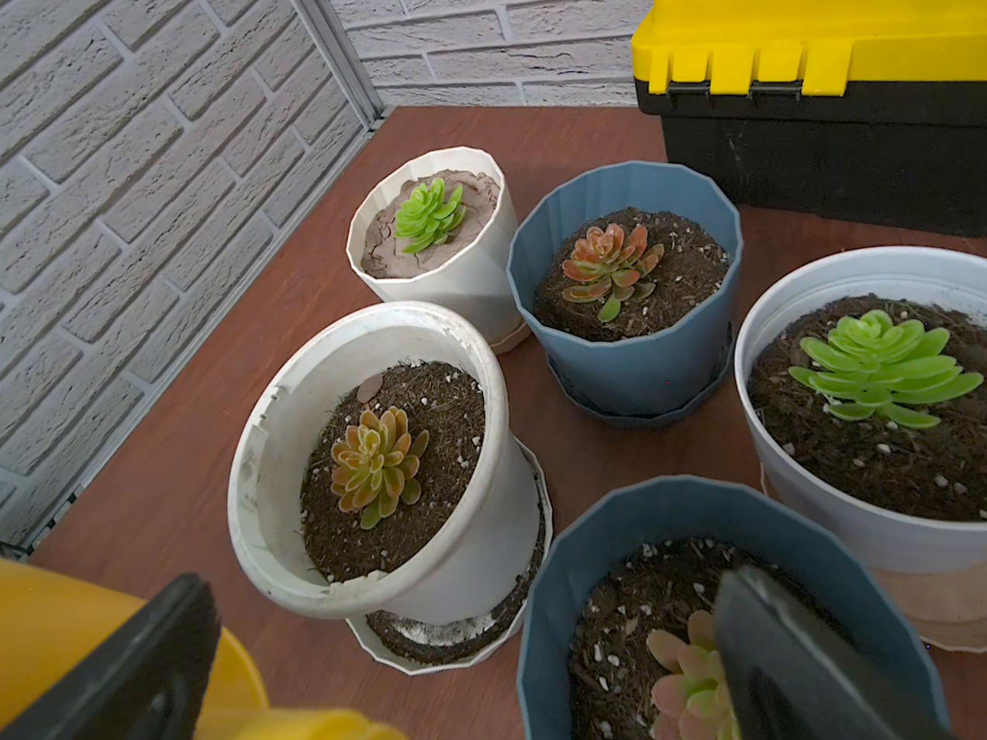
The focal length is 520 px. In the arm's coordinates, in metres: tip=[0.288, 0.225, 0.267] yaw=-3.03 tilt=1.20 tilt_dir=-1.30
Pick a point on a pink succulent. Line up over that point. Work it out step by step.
Pink succulent: at (687, 688)
Where the gripper would land: (634, 709)
Error right in the image ≈ 0.024 m
Error up in the image ≈ 0.004 m
Image right, in the arm's axes = (cos(yaw), sin(yaw)) = (cos(-3.03), sin(-3.03)) = (-0.994, -0.111)
Image up, in the arm's axes = (-sin(yaw), cos(yaw)) = (0.111, -0.994)
Move = error right × image right + error up × image up = 0.024 × (-0.994, -0.111) + 0.004 × (0.111, -0.994) = (-0.023, -0.007) m
Target = tip + move = (0.288, 0.225) + (-0.023, -0.007) = (0.265, 0.218) m
Distance to move = √((-0.023)² + (-0.007)²) = 0.024 m
Lined up to begin with (within 0.02 m)? 0.024 ≥ 0.02, so no
